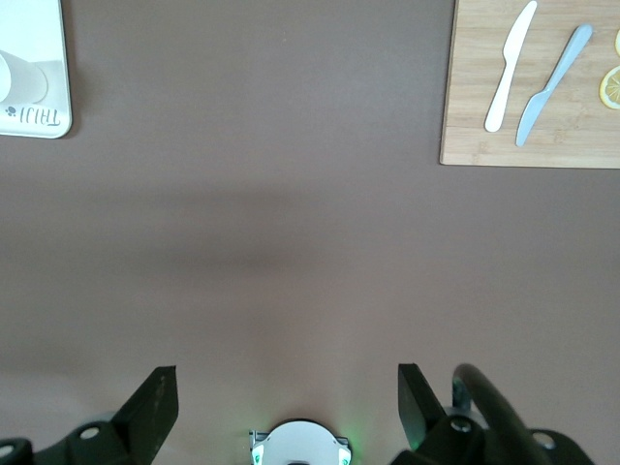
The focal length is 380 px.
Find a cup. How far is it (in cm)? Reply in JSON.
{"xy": [22, 79], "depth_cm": 55.7}
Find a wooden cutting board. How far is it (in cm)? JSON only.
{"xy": [575, 133], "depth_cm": 54.9}
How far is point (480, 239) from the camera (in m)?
0.603
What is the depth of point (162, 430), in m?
0.134
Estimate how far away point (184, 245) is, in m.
0.620
